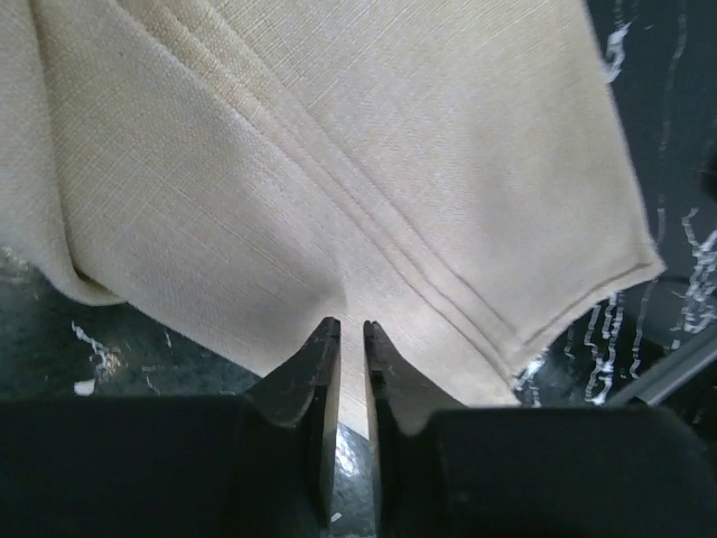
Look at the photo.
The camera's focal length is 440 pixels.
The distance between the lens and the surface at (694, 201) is 10.4 in.
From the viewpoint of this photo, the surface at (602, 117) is 7.5 in away.
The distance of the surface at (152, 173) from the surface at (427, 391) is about 3.8 in.
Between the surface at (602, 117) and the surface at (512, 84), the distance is 2.2 in.
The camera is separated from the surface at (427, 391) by 3.3 in.
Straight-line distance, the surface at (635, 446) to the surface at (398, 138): 5.3 in.
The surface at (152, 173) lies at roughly 4.8 in from the camera.
